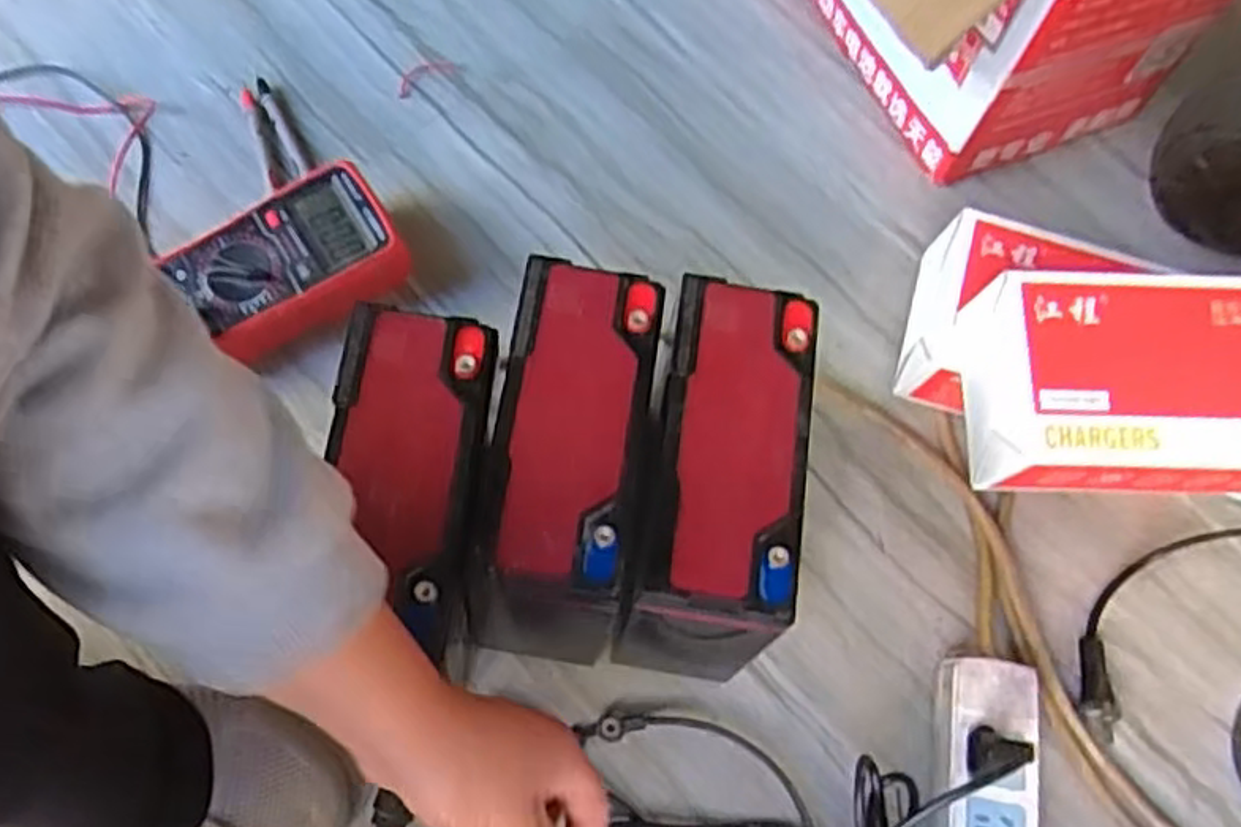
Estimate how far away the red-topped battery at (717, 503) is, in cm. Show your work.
Edges: (766, 289), (697, 679)
True size ≈ 22.5 cm
Apparent size = sqrt((766 - 697)^2 + (679 - 289)^2) = 396 px
Focal length ≈ 970 px
Depth = focal length * true size / apparent size = 970 * 22.5 / 396 = 55.1 cm
